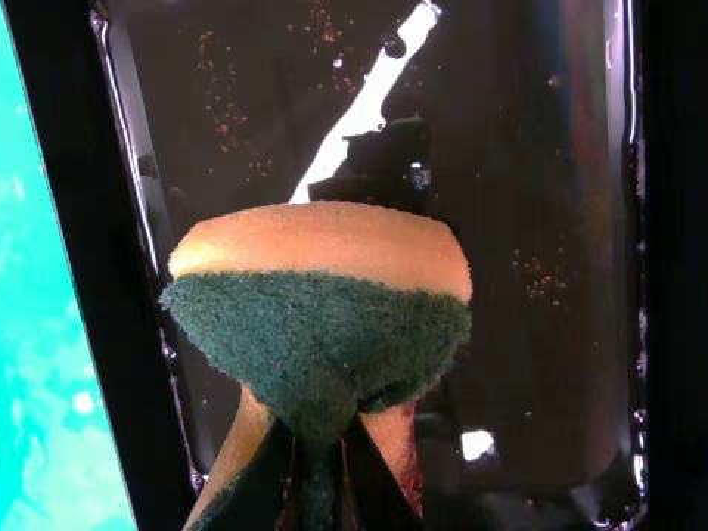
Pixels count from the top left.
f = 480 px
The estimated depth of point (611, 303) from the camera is 17.2 cm.
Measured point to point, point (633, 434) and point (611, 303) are 5.2 cm apart.
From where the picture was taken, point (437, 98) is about 16.0 cm away.
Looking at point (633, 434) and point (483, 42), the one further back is point (633, 434).
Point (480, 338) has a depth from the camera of 17.7 cm.
